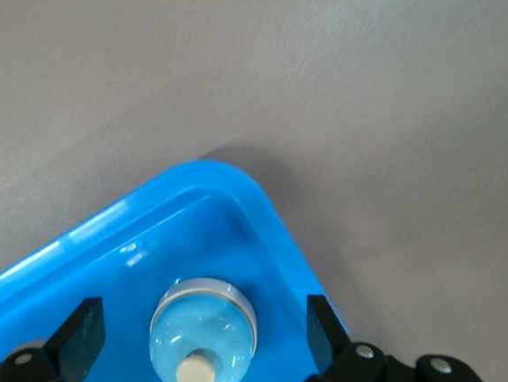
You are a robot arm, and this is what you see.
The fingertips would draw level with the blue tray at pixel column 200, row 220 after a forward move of 4.1 cm.
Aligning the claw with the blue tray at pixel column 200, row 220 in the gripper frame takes 0.4 cm left and 3.0 cm up.
